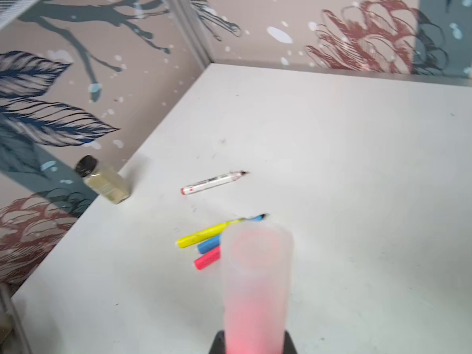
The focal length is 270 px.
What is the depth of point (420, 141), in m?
0.393
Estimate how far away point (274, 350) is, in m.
0.065
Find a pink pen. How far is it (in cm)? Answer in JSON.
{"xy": [252, 336], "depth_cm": 6.2}
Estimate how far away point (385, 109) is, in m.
0.446
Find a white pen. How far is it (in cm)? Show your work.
Location: (236, 175)
Edge pixels: (181, 192), (246, 171)
Size in pixels = sqrt((246 - 181)**2 + (192 - 171)**2) = 68 px
Actual size ~ 13.2 cm
Depth = focal length * actual size / size in pixels = 270 * 13.2 / 68 = 52.4 cm
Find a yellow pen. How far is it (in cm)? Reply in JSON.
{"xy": [204, 235], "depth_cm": 44.2}
